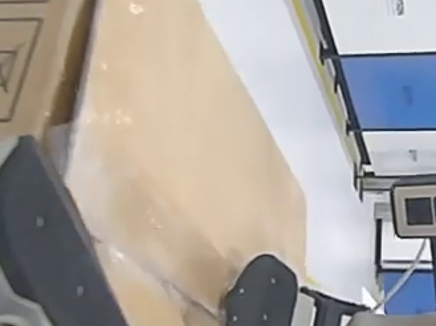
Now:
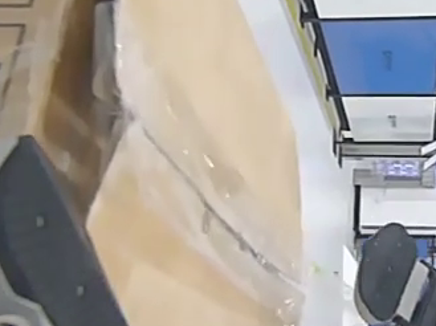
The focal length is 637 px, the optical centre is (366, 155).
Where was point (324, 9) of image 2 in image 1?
[343, 46]
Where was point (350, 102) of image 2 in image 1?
[370, 137]
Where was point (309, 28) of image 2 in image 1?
[329, 64]
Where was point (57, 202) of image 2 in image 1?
on the gripper
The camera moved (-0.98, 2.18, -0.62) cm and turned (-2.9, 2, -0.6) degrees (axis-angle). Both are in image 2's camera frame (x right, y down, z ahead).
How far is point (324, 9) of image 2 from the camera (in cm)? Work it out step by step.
In image 1: (343, 46)
Lens distortion: small
With the camera's turn undone = (343, 46) rotated by (2.9, -2, 0.6) degrees = (322, 12)
Parallax in y = 12 - 9 = 3 px, too small to triangulate
Depth by eye: about 421.0 cm
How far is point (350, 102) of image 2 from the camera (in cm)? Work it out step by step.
In image 1: (370, 137)
Lens distortion: small
With the camera's turn undone = (370, 137) rotated by (2.9, -2, 0.6) degrees = (348, 105)
Parallax in y = 105 - 102 = 3 px, too small to triangulate
Depth by eye: about 548.9 cm
